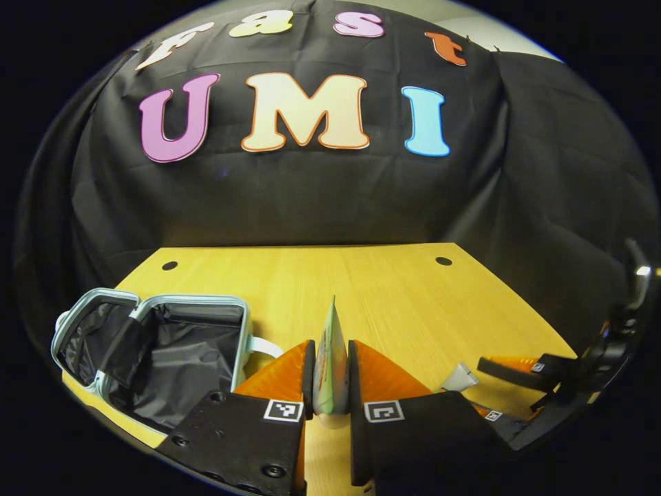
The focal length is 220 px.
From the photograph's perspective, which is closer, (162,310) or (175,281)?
(162,310)

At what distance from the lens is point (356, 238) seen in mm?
704

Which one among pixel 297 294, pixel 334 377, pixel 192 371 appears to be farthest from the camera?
pixel 297 294

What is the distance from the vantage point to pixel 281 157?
531mm

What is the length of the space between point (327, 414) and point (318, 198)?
1.966 feet

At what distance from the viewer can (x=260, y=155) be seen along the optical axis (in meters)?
0.520

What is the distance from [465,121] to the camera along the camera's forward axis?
0.496 meters

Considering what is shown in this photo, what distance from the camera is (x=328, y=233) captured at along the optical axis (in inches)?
26.89

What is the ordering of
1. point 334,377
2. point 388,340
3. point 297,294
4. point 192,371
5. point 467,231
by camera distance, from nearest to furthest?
1. point 334,377
2. point 192,371
3. point 388,340
4. point 297,294
5. point 467,231

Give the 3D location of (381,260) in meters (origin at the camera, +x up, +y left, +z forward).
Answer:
(-0.042, -0.149, 0.627)

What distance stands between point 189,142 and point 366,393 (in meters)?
0.695

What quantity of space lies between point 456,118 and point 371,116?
289mm

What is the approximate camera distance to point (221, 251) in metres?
0.654

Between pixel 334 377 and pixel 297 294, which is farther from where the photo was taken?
pixel 297 294

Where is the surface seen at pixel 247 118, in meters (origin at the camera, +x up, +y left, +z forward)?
(0.384, 0.218, 0.454)

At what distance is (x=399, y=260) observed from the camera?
0.628 meters

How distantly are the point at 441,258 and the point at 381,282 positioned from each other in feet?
0.867

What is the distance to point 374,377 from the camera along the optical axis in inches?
3.40

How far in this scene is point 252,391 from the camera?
7.1 centimetres

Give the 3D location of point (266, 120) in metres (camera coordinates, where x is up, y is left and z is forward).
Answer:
(0.376, 0.166, 0.464)

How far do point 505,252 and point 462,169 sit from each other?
387 millimetres

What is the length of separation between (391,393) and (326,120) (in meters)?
0.621

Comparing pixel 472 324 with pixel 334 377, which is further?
pixel 472 324
